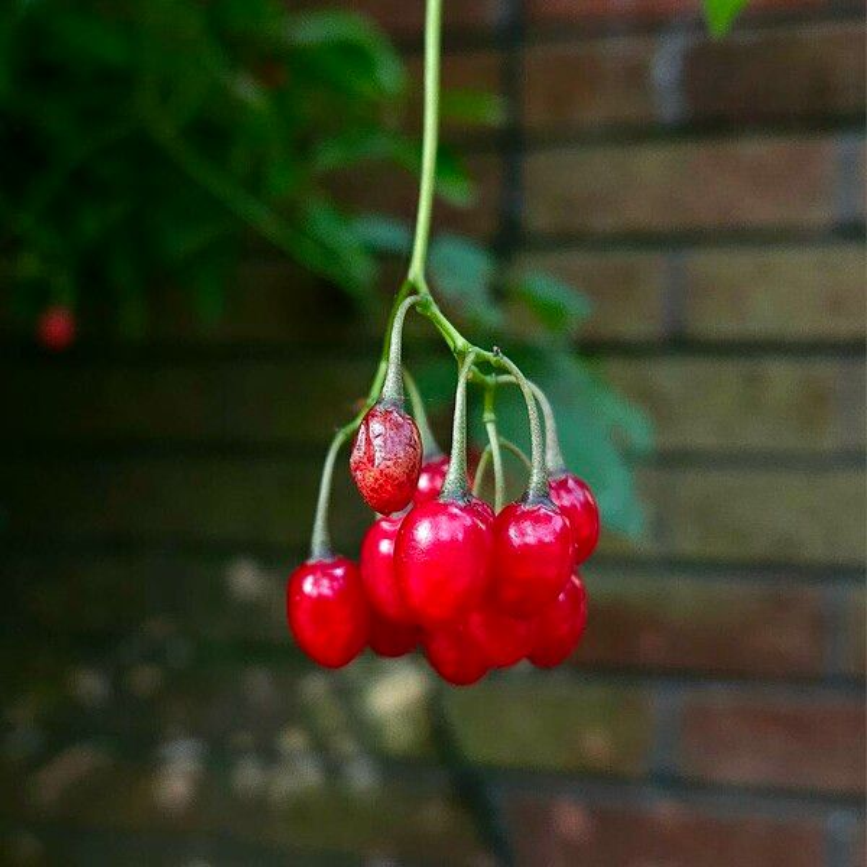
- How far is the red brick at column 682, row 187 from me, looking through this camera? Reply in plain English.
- Roughly 1.32m.
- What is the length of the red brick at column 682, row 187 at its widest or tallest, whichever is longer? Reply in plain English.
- That's around 0.21m.
